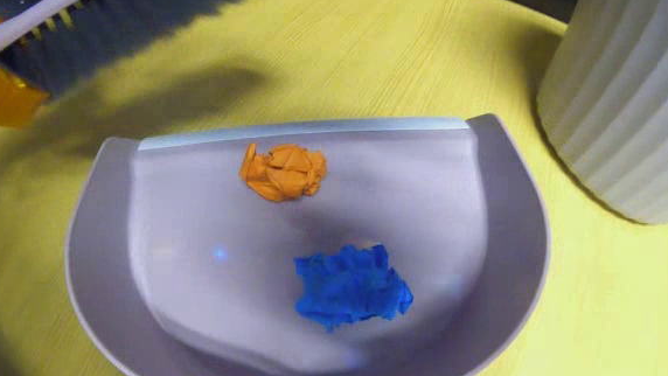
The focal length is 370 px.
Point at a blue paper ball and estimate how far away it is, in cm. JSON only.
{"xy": [353, 286], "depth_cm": 15.3}
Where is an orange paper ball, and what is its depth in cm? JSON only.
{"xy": [283, 171], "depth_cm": 17.0}
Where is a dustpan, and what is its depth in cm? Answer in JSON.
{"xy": [217, 314], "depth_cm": 16.2}
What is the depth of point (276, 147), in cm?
17.5
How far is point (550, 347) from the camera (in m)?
0.16
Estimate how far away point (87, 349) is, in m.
0.18
